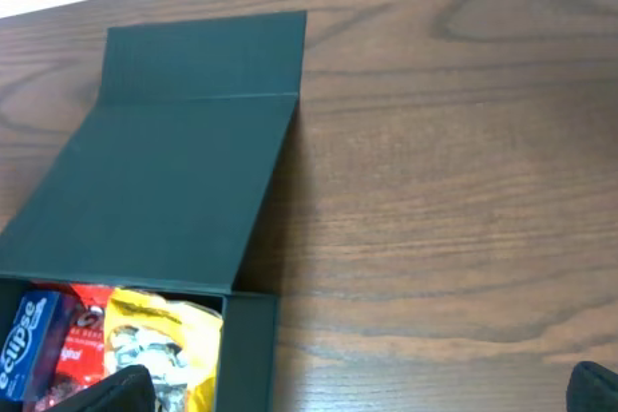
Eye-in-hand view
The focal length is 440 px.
If you covered the right half of this photo with your hand, would most of the blue packet at column 47, row 306 still be visible?
yes

If a bug swapped left and right in a detector, which object would it wrongly call the right one, the blue packet at column 47, row 306 or the yellow packet at column 163, row 333?
the blue packet

For someone standing in front of the camera and facing it, is the yellow packet at column 163, row 333 to their left or right?
right

Is the horizontal gap from the box at column 137, row 216 to the right edge bigger than half the image width?
yes

